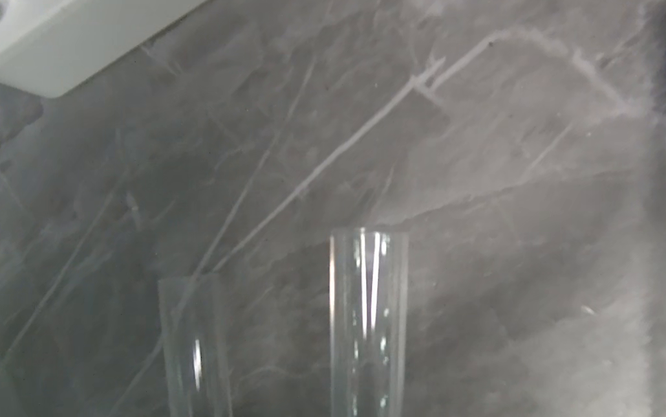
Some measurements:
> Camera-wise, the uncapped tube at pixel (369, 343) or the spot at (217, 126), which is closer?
The uncapped tube at pixel (369, 343)
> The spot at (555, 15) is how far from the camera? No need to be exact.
10 cm
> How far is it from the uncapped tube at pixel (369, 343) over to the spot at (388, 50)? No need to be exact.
7 cm
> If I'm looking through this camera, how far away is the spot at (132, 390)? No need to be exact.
13 cm
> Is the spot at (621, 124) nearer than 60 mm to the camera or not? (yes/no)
No
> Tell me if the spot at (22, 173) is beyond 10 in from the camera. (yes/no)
No
